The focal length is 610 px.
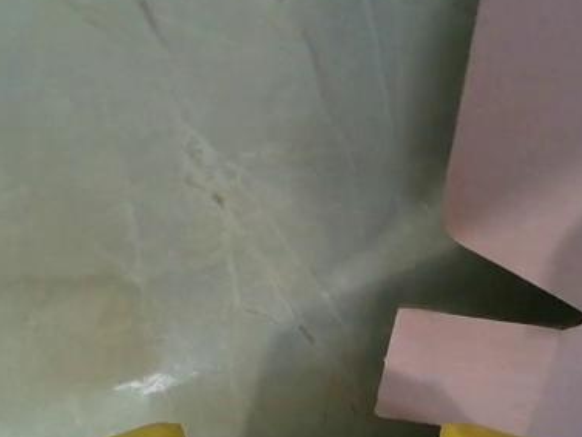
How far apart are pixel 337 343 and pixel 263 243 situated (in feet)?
0.091

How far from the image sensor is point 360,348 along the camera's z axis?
0.116m

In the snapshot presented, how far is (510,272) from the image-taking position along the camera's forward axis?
120 mm

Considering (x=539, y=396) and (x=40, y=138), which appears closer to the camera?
(x=40, y=138)

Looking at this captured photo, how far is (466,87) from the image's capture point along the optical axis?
3.68 inches

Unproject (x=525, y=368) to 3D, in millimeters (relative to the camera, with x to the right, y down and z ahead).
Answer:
(41, 26, 104)

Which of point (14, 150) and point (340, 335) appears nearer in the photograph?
point (14, 150)

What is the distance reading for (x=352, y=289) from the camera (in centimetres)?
10.9

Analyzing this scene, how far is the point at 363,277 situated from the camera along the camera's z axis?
0.357 feet

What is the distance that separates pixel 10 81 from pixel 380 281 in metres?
0.068

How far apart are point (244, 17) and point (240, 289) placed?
4.3cm

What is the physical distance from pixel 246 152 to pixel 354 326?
4.2 cm

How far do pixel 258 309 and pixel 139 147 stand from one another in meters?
0.035

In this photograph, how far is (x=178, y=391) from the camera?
0.105 m

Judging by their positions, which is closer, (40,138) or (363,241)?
(40,138)

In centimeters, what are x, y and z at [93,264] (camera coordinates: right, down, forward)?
(-2.9, 0.7, 9.0)

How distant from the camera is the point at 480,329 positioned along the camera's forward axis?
0.103 m

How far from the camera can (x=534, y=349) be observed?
10.3 cm

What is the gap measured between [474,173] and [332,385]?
49 mm

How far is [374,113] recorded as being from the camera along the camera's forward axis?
9.6 cm

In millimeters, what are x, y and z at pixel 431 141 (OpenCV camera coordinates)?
(24, -13, 101)
